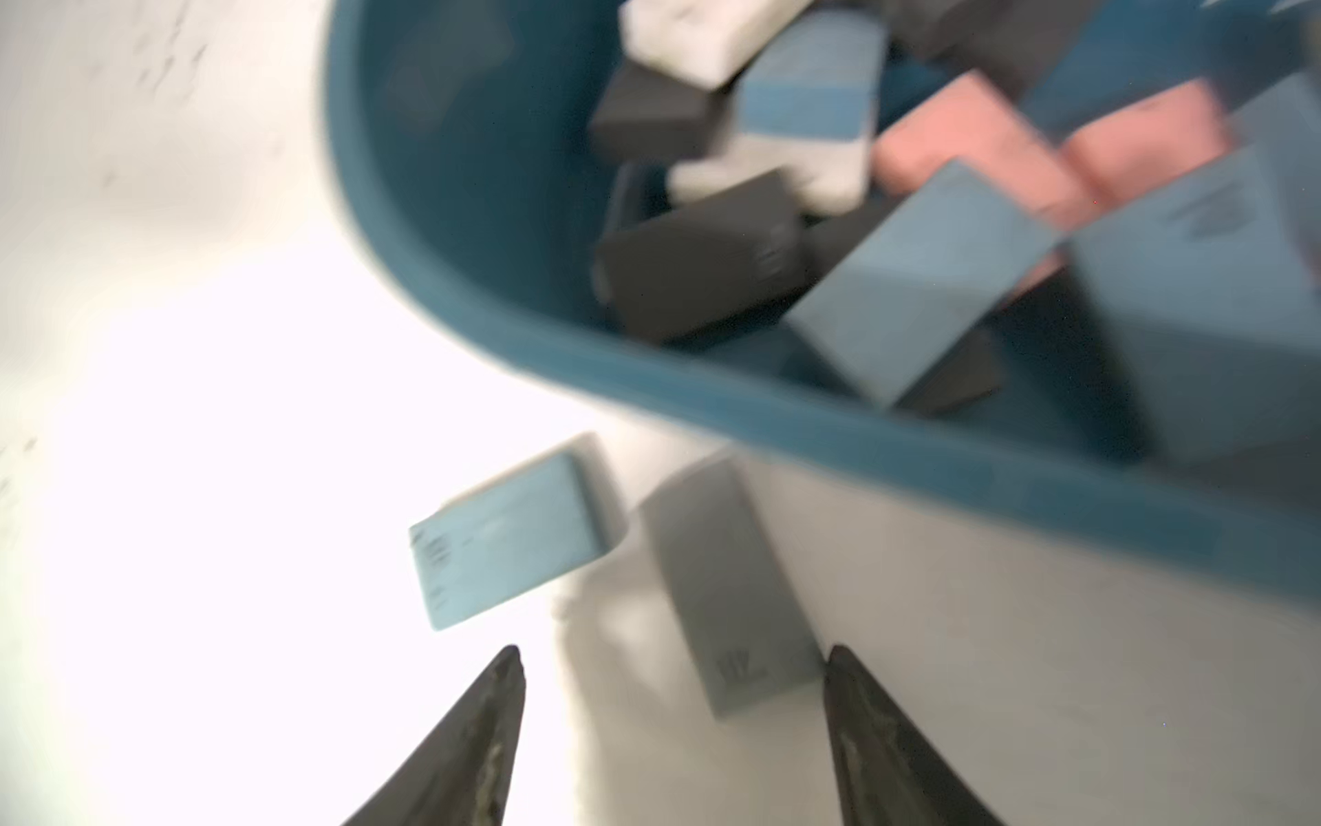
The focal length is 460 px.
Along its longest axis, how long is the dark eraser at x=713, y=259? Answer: 4.3 cm
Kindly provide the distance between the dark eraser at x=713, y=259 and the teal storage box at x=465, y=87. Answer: 5.4 cm
